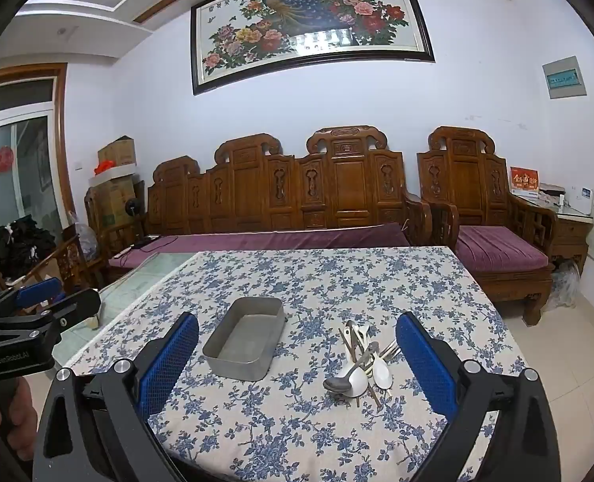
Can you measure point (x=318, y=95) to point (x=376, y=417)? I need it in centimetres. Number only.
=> 169
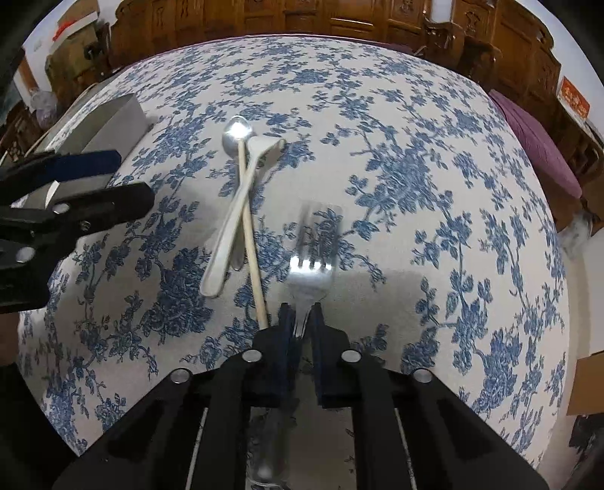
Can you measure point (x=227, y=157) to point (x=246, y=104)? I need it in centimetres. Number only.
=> 9
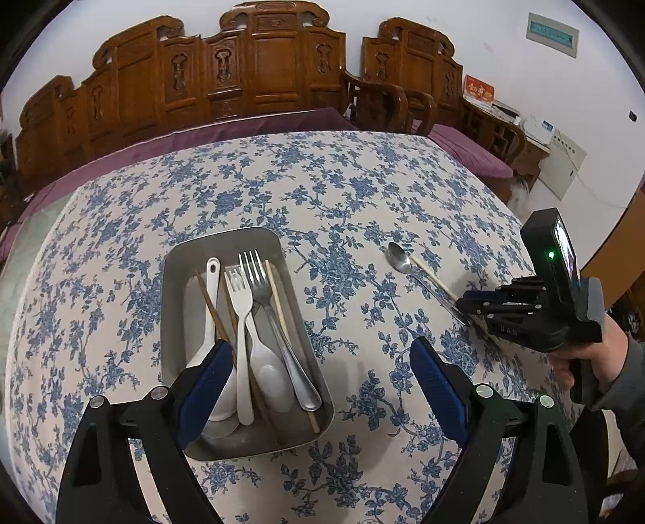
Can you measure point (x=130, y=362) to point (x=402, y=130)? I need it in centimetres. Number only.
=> 89
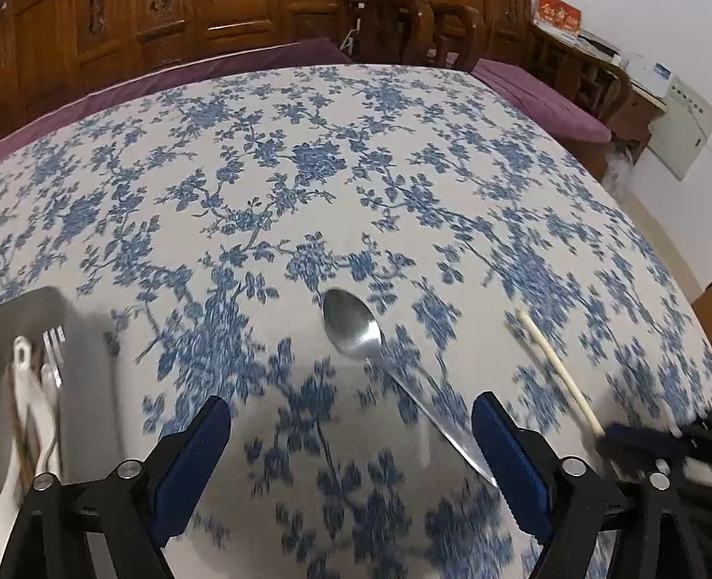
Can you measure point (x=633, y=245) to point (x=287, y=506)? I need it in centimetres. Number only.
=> 41
